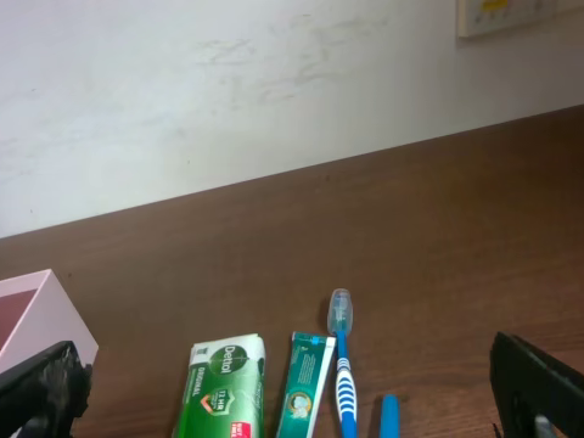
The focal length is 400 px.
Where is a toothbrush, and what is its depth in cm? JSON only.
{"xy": [340, 312], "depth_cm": 31.1}
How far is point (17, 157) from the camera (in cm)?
58.2
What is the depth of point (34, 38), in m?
0.513
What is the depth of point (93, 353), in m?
0.348
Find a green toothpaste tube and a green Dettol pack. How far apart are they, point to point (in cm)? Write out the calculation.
Green toothpaste tube: pixel (310, 354), depth: about 29.1 cm
Green Dettol pack: pixel (223, 391), depth: about 25.6 cm
Offset across the image: about 6.2 cm
Depth offset = 29.1 - 25.6 = 3.5 cm
Total distance = sqrt(offset across the image^2 + depth offset^2) = sqrt(6.2^2 + 3.5^2) = 7.1 cm
